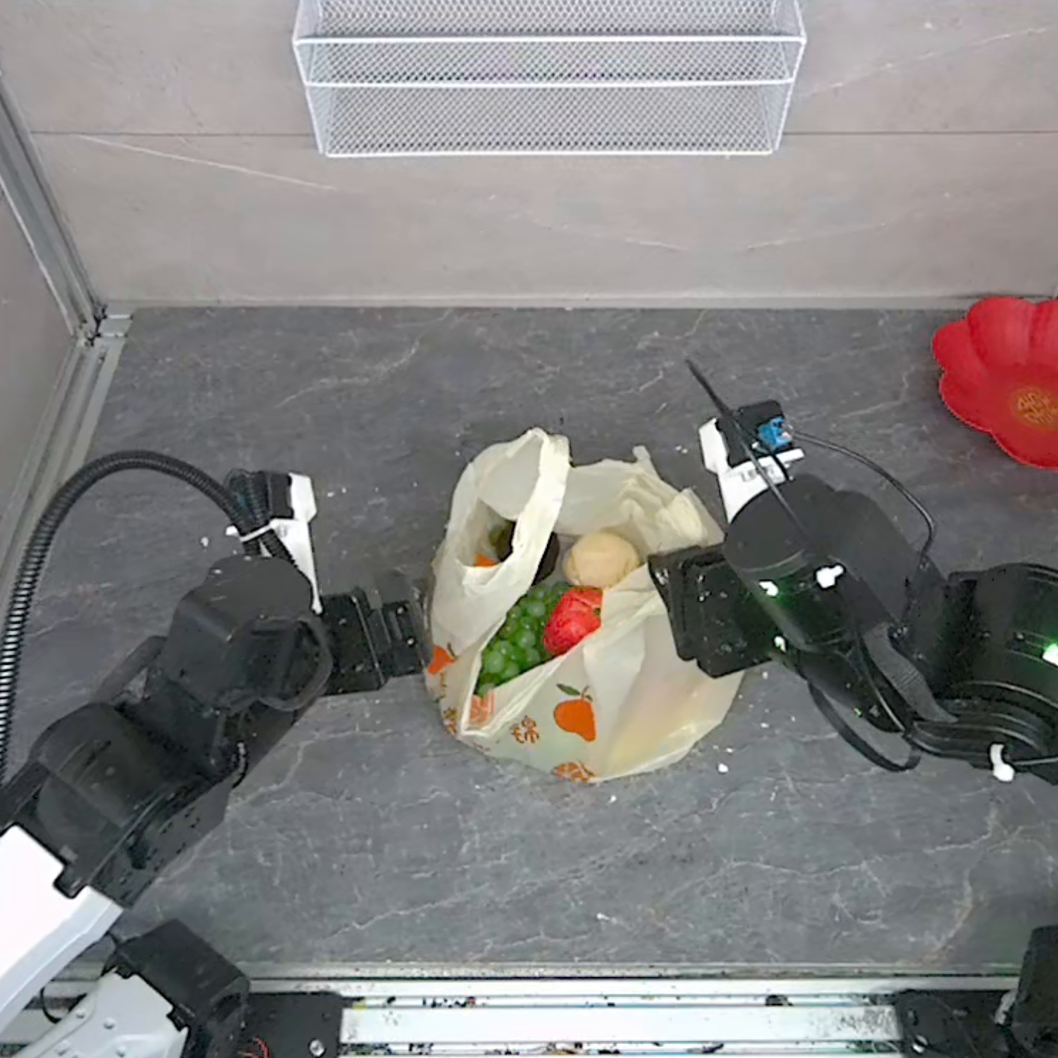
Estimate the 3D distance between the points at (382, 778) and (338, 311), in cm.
55.8
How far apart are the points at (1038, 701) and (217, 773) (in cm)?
37.9
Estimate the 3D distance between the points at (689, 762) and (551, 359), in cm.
47.7
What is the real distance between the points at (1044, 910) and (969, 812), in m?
0.09
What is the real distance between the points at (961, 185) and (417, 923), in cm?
91.2
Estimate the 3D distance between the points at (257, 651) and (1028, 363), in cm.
97.4
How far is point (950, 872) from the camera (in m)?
0.84
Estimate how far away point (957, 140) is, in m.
1.09
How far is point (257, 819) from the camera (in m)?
0.86
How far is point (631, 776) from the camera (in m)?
0.88
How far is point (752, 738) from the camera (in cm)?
90.3
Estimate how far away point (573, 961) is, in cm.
79.5
